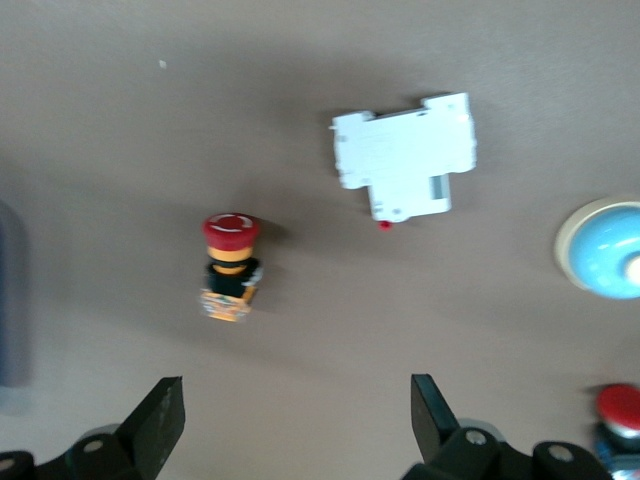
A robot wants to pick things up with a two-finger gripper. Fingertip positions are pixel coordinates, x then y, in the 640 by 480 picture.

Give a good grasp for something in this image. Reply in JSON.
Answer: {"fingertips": [[200, 258], [275, 270]]}

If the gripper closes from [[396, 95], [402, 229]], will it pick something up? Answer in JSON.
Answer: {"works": true}

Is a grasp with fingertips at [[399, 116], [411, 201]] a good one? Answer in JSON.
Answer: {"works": false, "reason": "too_narrow"}

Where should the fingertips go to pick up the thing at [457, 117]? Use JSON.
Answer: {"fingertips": [[338, 178], [478, 142]]}

